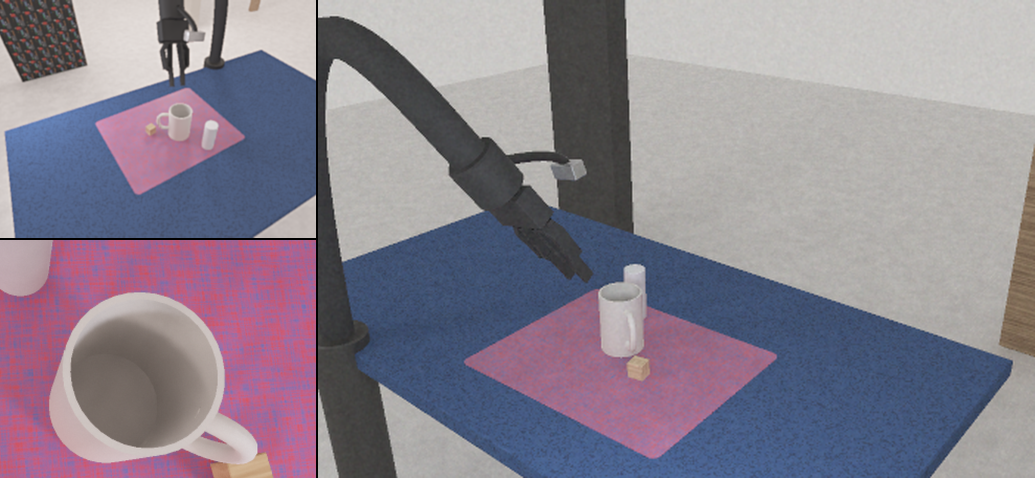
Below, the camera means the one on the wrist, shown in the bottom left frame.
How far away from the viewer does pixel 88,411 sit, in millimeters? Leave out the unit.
272
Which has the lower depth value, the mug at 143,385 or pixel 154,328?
pixel 154,328
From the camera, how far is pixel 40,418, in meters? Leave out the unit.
0.268
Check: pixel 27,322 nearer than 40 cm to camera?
yes
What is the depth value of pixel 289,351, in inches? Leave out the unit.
12.7
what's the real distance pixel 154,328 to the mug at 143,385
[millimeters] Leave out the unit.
64
